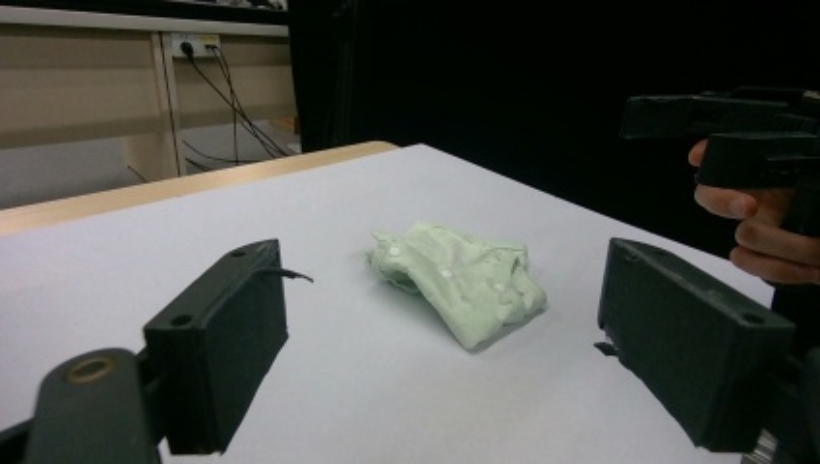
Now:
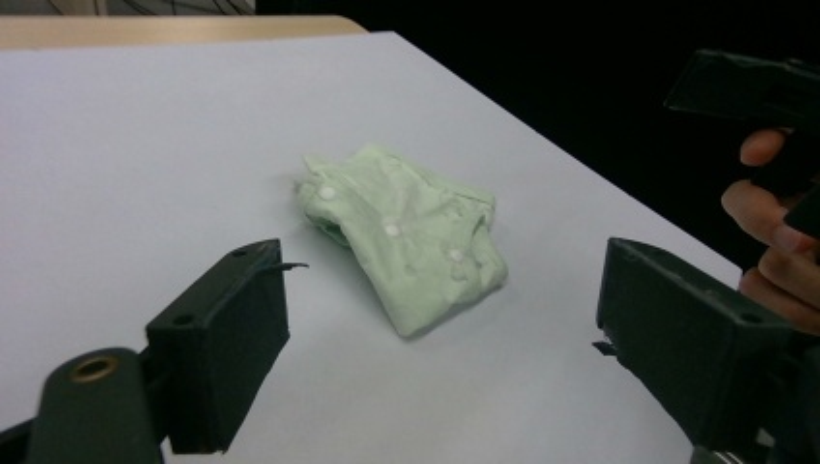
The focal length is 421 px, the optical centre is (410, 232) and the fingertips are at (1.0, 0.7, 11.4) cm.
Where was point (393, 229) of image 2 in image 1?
[447, 272]
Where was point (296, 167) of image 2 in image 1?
[368, 244]
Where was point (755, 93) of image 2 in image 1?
[678, 118]
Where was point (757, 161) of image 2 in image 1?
[696, 161]
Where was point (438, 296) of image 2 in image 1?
[490, 316]
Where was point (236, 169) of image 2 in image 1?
[322, 251]
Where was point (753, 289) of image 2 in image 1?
[739, 259]
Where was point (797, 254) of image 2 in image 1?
[755, 219]
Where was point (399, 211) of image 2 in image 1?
[449, 261]
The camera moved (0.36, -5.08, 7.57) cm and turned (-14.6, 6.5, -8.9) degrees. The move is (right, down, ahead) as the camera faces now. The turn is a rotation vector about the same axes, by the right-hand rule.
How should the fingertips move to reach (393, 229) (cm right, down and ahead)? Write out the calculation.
Same point in image 1: (447, 272)
Lens distortion: small
With the camera's turn undone = (447, 272) rotated by (14.6, -6.5, 8.9) degrees = (401, 166)
Disparity in y = 166 - 229 = -63 px
Pixels from centre = 166 - 232 = -66 px
Depth = (focal length * move down - pixels from centre * move ahead) / disparity = (421 * (-5.08) - (-66) * 7.57) / (-63) = (-2138.68 - (-499.62)) / (-63) = -1639.06 / (-63) = 26.0 cm
Right of the camera = (x - centre x) * depth / focal length = (393 - 410) * 26.0 / 421 = -1.0 cm
Down from the camera = (y - centre y) * depth / focal length = (229 - 232) * 26.0 / 421 = -0.2 cm
From the fingertips = (right, down, depth) - fingertips = (-1.0, -0.2, 26.0) - (1.0, 0.7, 11.4) = (-2.0, -0.9, 14.6) cm
Would the fingertips close on that exact spot? no
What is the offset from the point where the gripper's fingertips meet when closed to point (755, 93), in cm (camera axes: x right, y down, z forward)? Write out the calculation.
Same point in image 1: (678, 118)
Lens distortion: small
With the camera's turn undone = (678, 118) rotated by (14.6, -6.5, 8.9) degrees = (659, 47)
Disparity in x = 659 - 755 = -96 px
Pixels from centre = 659 - 410 = 249 px
Depth = (focal length * move right - pixels from centre * move ahead) / disparity = (421 * 0.36 - 249 * 7.57) / (-96) = (151.56 - 1884.93) / (-96) = -1733.37 / (-96) = 18.1 cm
Right of the camera ≈ 15.0 cm
Down from the camera ≈ -6.0 cm
From the fingertips = (right, down, depth) - fingertips = (15.0, -6.0, 18.1) - (1.0, 0.7, 11.4) = (14.0, -6.7, 6.7) cm
Would the fingertips close on that exact spot? no
